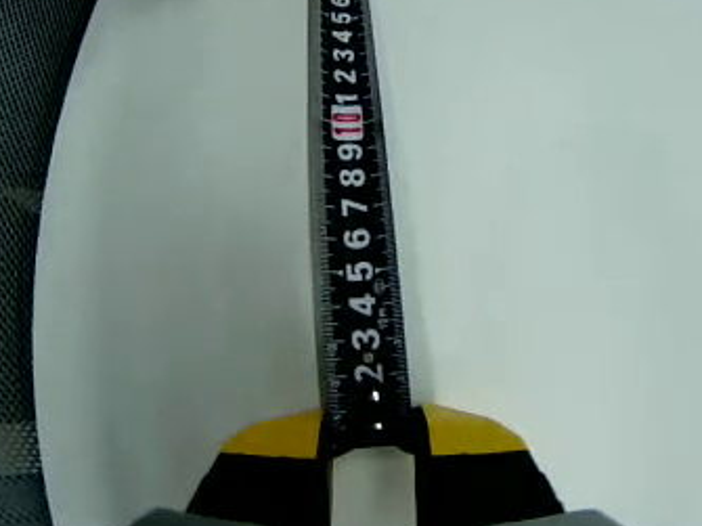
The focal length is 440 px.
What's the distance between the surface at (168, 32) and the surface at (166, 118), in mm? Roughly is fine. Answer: 50 mm
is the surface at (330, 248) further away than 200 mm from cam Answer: Nope
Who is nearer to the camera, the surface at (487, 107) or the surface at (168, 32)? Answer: The surface at (487, 107)
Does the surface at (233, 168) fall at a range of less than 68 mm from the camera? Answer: Nope
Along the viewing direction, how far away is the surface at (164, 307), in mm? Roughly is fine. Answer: 150 mm
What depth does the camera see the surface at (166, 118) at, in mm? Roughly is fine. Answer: 166 mm
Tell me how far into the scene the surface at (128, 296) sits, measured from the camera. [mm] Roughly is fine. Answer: 152 mm
